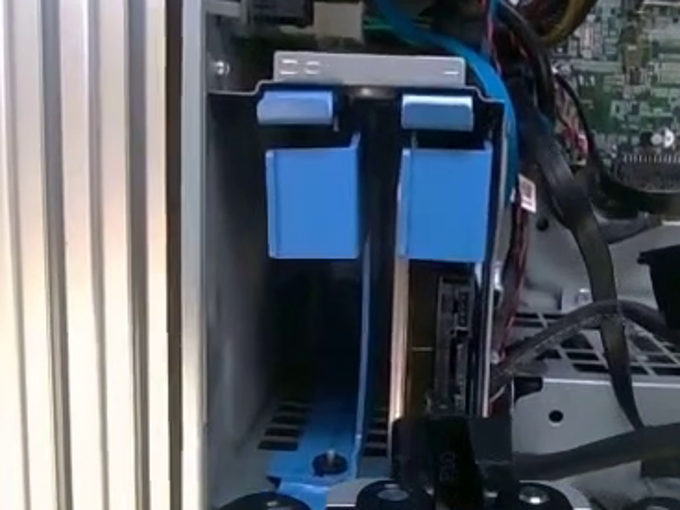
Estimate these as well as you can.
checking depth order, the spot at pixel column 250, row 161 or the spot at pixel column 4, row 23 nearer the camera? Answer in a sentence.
Depth-wise, of the spot at pixel column 250, row 161 and the spot at pixel column 4, row 23, the nearer is the spot at pixel column 250, row 161.

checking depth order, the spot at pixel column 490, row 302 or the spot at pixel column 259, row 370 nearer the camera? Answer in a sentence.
Depth-wise, of the spot at pixel column 490, row 302 and the spot at pixel column 259, row 370, the nearer is the spot at pixel column 490, row 302.

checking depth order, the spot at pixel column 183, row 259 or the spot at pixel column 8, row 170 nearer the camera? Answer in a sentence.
Depth-wise, of the spot at pixel column 183, row 259 and the spot at pixel column 8, row 170, the nearer is the spot at pixel column 183, row 259.

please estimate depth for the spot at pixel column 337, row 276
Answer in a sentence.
The distance between the lens and the spot at pixel column 337, row 276 is 313mm.

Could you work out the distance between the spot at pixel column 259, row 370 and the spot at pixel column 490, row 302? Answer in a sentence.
The distance from the spot at pixel column 259, row 370 to the spot at pixel column 490, row 302 is 95mm.

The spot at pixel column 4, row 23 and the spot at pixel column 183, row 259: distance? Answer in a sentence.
distance from the spot at pixel column 4, row 23 to the spot at pixel column 183, row 259 is roughly 228mm

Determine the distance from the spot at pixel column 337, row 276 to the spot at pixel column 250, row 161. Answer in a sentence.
In the real scene, the spot at pixel column 337, row 276 and the spot at pixel column 250, row 161 are separated by 125mm, point to point.

